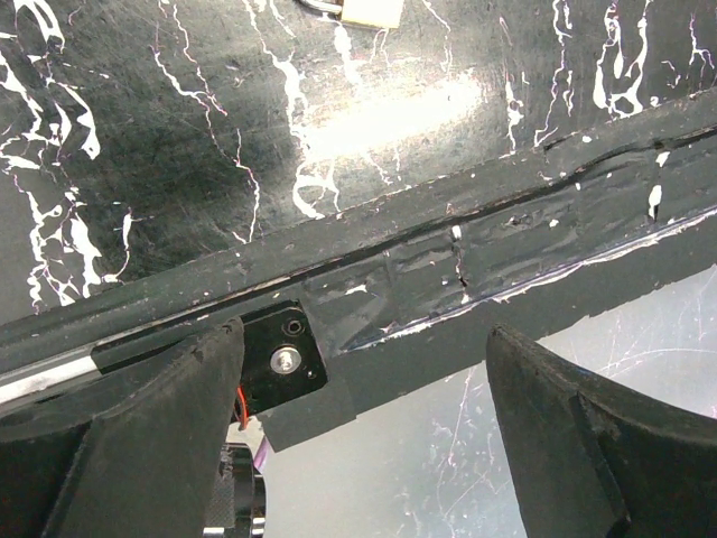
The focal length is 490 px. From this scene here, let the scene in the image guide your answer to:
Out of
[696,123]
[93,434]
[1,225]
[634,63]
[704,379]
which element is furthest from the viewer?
[704,379]

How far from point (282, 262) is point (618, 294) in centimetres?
27.3

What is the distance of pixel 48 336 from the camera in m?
0.29

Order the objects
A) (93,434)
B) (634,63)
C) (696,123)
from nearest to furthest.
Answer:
(93,434) < (634,63) < (696,123)

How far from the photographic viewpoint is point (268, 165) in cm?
27.2

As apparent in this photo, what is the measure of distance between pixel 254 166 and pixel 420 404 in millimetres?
221

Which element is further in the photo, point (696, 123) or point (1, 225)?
point (696, 123)

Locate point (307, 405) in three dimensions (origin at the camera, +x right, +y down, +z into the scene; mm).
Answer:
(-36, 98, 347)

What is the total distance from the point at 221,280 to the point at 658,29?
1.058 feet

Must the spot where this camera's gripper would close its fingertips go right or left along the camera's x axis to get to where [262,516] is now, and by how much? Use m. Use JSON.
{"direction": "left", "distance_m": 0.043}

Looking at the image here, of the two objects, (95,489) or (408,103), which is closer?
(95,489)

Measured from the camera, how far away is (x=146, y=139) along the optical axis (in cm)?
25.0

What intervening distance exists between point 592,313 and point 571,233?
0.08 metres

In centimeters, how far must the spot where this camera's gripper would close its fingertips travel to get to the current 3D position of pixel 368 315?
18.5

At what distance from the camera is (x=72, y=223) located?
25.7 cm

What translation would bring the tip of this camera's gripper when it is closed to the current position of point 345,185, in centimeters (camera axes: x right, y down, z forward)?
(-0.9, -6.9, 14.0)

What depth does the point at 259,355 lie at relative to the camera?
318 mm

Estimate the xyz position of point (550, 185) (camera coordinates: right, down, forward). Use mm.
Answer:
(136, -59, 338)

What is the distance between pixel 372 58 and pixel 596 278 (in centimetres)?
24.4

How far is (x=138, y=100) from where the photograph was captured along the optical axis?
242 millimetres

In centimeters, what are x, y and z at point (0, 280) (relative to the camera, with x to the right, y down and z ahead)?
(-18.9, 0.6, 25.8)

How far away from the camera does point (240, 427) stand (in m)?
0.34

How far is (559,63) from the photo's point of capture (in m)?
0.29

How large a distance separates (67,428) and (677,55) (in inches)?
15.39

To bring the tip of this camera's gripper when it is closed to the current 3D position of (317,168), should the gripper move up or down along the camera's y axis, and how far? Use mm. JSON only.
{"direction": "up", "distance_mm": 77}

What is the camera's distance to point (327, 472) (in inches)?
14.94

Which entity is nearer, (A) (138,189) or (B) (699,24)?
(A) (138,189)
